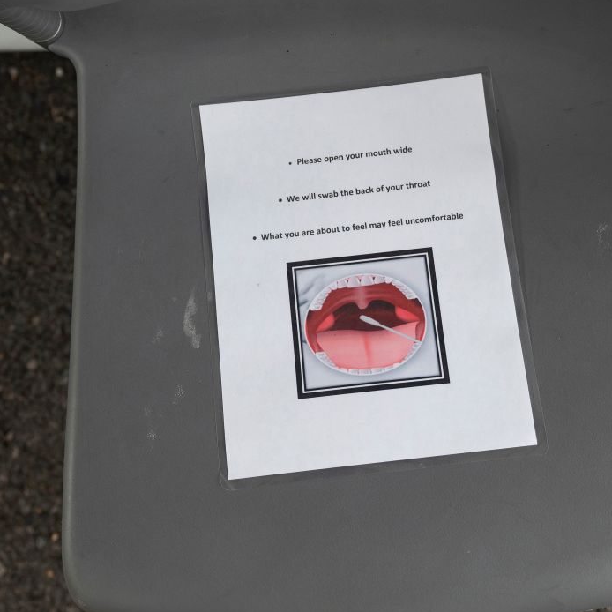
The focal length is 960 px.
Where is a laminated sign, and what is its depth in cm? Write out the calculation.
Pixel: (364, 280)
Opposite edges: (344, 93), (382, 462)
Size in the image = √((382 − 344)² + (462 − 93)²) = 371 px
Physical size ≈ 26.6 cm
Depth = focal length × physical size ÷ size in the image = 960 × 26.6 ÷ 371 = 68.8 cm
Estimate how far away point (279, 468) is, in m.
0.667
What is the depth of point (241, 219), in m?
0.696
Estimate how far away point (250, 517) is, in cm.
66.7
